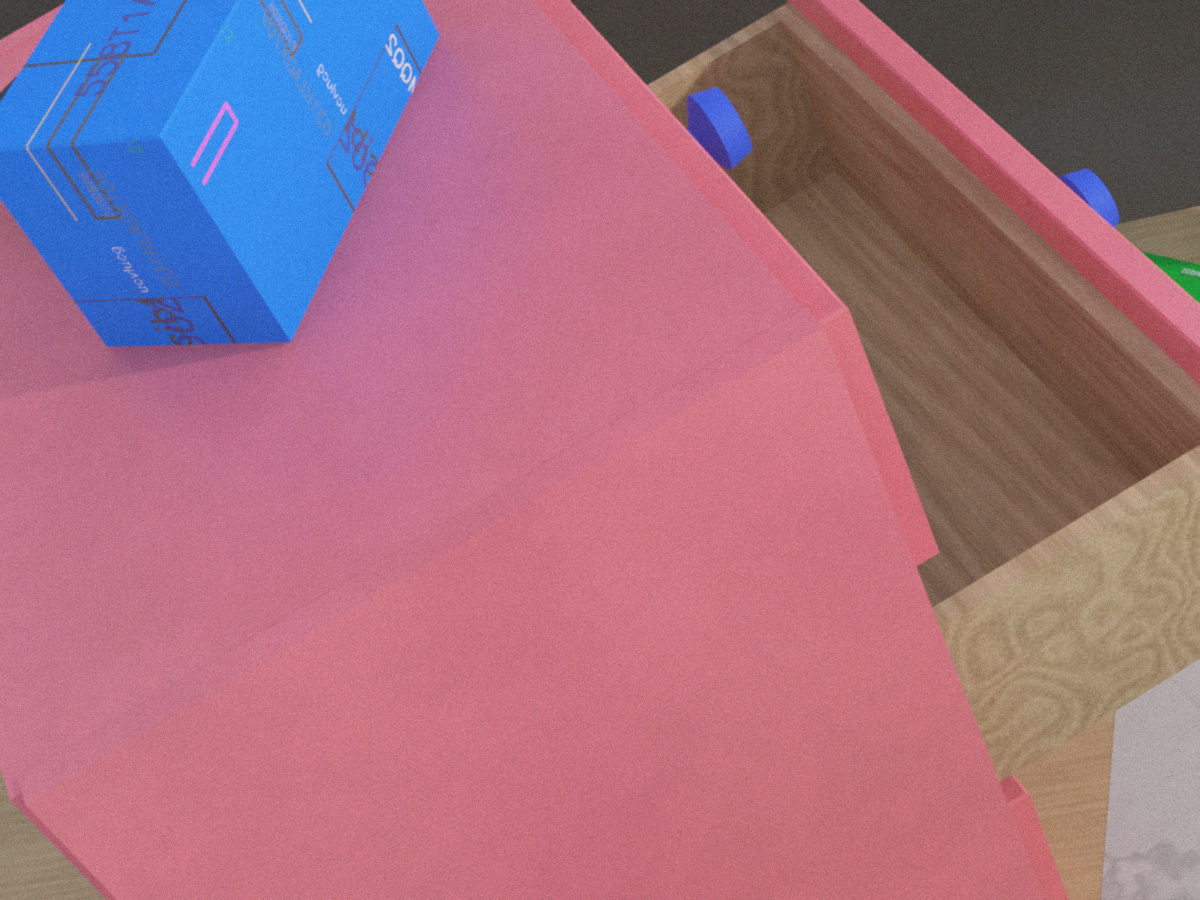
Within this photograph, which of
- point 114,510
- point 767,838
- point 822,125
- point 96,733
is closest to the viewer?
point 96,733

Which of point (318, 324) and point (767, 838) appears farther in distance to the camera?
point (767, 838)

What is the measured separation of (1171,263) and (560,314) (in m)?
0.58

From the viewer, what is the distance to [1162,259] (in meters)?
1.10

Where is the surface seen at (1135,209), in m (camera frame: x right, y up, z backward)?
(0.323, 0.145, -1.336)

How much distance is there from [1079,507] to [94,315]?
353 mm

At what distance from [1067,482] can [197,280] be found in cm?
33.9

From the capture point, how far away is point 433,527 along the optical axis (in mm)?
553

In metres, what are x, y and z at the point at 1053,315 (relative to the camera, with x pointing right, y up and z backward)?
(0.157, 0.047, -0.769)

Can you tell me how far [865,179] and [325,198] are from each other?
1.091 ft

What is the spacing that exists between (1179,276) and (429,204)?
1.824 ft

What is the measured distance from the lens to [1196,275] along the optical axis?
1.08 meters

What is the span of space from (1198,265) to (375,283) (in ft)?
1.92

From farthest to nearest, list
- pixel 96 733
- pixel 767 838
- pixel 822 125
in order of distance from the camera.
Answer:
1. pixel 822 125
2. pixel 767 838
3. pixel 96 733

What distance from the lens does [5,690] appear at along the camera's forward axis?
0.57 m

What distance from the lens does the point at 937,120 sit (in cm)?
79.8

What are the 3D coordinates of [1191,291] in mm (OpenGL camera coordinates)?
(287, 77, -1077)

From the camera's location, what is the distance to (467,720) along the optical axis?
584 millimetres

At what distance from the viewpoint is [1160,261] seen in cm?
109.7

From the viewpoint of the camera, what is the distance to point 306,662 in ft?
1.80

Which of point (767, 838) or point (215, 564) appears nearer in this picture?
point (215, 564)

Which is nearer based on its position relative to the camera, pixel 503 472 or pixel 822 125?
pixel 503 472

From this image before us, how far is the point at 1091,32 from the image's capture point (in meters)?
1.24
